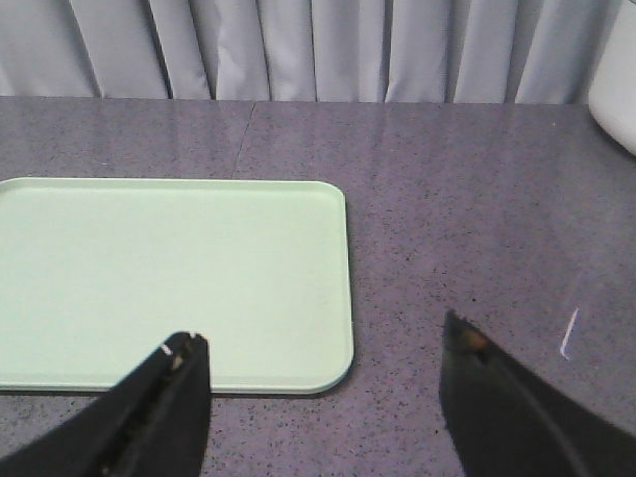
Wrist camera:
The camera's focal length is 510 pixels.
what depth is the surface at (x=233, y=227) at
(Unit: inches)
19.9 in.
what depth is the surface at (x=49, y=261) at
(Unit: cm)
46.1 cm.
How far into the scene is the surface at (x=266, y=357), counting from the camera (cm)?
38.1 cm.
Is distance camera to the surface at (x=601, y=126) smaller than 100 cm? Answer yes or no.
Yes.
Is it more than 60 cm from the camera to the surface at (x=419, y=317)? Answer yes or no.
No.
